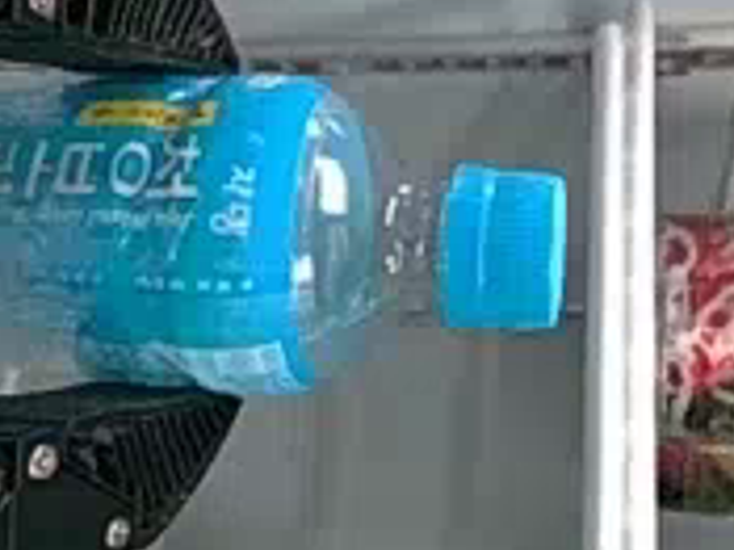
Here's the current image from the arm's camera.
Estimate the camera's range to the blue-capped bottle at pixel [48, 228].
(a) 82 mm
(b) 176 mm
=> b
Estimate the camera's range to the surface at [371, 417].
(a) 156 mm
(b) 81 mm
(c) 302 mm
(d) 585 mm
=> d
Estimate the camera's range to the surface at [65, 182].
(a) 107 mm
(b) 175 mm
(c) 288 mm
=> b
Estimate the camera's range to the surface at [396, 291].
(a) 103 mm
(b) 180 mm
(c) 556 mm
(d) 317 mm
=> b
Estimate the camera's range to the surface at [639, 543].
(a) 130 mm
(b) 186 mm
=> b
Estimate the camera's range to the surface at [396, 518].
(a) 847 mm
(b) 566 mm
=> b
